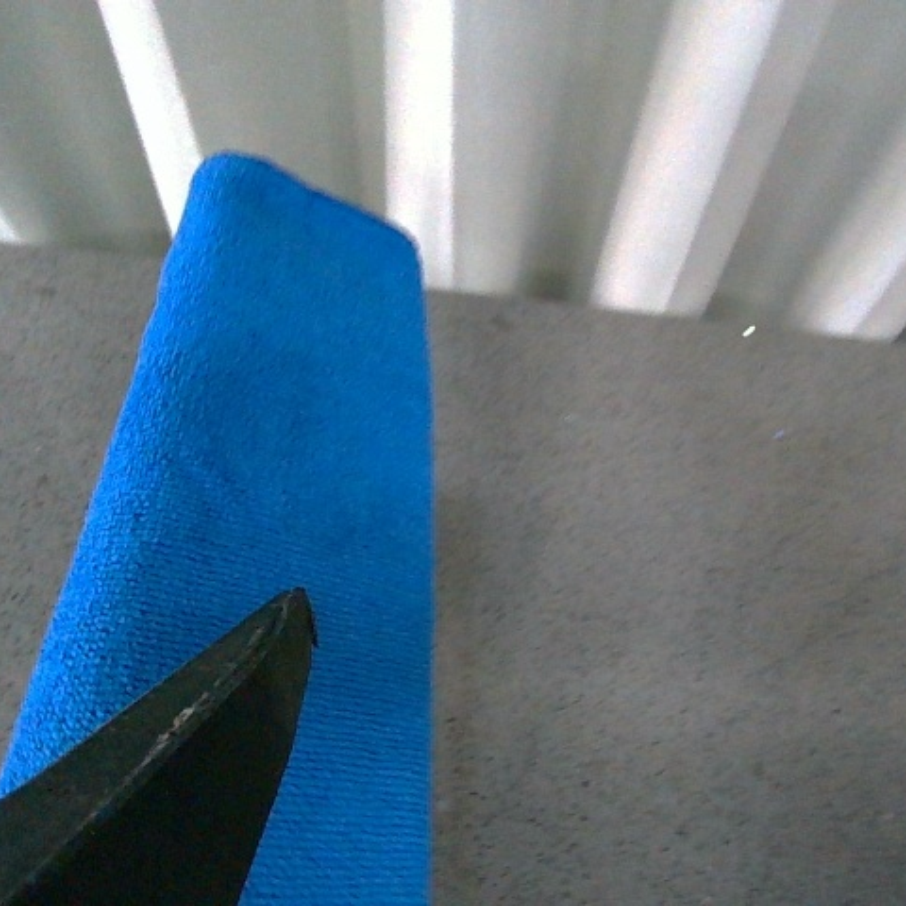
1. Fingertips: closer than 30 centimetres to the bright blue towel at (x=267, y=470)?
Yes
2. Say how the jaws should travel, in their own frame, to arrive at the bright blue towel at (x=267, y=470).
Left by 9.2 centimetres, down by 4.7 centimetres and forward by 12.1 centimetres
